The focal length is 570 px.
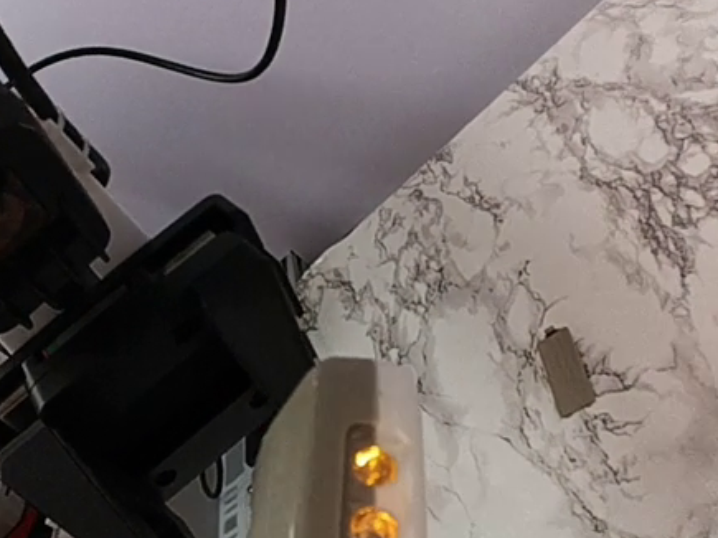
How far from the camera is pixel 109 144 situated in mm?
622

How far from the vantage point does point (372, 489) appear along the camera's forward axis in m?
0.061

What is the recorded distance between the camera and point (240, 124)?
2.097ft

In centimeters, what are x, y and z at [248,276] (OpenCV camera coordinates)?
(-2.7, 0.2, 13.5)

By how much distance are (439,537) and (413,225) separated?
1.069 ft

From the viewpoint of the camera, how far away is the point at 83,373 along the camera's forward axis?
126 mm

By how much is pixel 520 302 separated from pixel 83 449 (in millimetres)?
328

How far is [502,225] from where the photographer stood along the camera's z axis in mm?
466

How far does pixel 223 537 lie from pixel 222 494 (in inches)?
2.05

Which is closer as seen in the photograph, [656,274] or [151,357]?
[151,357]

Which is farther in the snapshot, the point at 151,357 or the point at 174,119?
the point at 174,119

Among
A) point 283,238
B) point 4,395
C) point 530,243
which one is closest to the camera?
point 4,395

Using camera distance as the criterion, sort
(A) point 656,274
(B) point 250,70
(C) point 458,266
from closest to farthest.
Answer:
(A) point 656,274 → (C) point 458,266 → (B) point 250,70

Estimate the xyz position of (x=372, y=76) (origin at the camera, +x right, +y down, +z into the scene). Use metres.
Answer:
(0.018, -0.222, 0.634)

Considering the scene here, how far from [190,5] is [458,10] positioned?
0.304 meters

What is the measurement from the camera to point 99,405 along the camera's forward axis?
133 millimetres

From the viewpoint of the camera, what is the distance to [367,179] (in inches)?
27.37

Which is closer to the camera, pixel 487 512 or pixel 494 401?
pixel 487 512

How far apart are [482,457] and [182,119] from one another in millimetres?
497

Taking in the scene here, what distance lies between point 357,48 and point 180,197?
0.916 feet

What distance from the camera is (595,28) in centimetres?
53.9

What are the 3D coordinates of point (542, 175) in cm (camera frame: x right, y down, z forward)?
(15.7, -7.9, 46.5)

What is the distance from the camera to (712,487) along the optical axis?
22.2 centimetres
